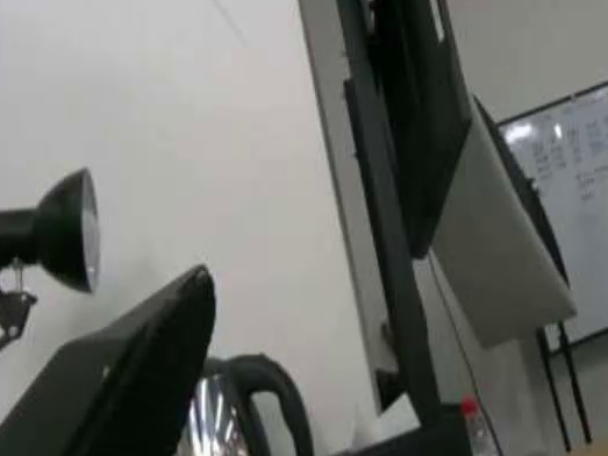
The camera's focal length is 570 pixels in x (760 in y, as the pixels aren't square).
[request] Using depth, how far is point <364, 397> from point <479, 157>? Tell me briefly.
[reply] Straight line: 104.4 centimeters.
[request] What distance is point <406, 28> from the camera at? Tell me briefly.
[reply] Approximately 98.7 centimeters.
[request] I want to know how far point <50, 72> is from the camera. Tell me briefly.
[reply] Approximately 98.1 centimeters.
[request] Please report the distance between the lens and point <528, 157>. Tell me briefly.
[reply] 276.9 centimeters.
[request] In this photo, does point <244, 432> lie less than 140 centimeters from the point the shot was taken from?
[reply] yes
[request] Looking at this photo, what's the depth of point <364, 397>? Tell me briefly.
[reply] Estimated at 87.3 centimeters.
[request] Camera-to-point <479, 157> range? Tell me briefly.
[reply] Maybe 173.5 centimeters.
